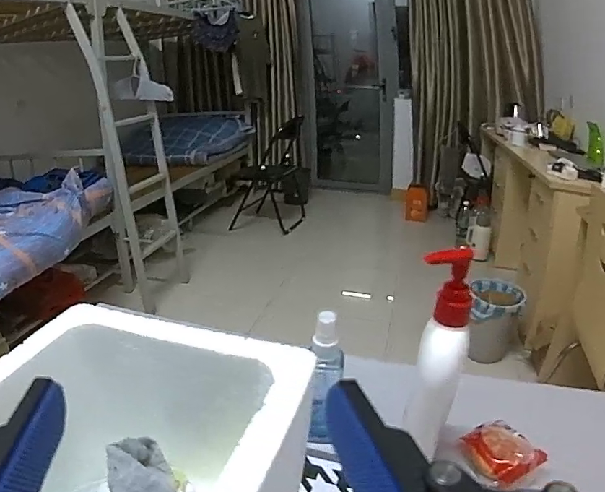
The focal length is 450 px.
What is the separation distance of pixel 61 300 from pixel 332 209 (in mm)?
2295

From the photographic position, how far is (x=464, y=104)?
341.3 centimetres

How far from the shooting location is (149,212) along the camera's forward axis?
2663 mm

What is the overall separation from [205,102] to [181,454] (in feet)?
13.045

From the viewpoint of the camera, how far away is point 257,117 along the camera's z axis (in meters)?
3.804

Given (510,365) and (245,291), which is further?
(245,291)

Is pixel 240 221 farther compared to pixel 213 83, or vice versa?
pixel 213 83

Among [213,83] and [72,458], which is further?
[213,83]

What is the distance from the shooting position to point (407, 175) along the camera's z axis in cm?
381.0

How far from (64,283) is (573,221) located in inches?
83.53

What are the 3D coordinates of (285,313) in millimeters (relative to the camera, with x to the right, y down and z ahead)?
(-76, 313, 2064)

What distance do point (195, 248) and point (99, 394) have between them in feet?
8.398

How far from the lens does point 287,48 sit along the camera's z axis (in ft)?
11.689

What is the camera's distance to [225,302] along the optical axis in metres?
2.139

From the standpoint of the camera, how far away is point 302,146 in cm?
394.6

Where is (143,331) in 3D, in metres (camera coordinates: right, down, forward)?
(-0.097, 0.053, 0.256)

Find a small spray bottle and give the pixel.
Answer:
(323, 376)

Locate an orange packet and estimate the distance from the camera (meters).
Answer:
(502, 454), 0.335 meters

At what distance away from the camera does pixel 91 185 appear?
1815 millimetres
